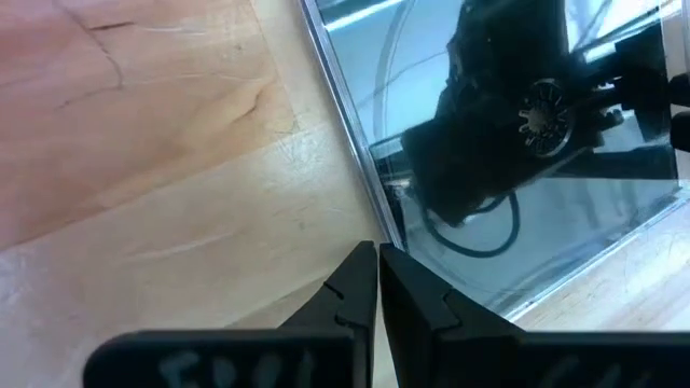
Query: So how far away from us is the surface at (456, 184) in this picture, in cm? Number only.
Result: 12.0
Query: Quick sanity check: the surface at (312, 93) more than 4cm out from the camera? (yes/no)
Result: Yes.
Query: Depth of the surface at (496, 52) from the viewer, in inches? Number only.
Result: 4.6
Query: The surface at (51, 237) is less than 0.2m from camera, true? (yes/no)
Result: Yes.
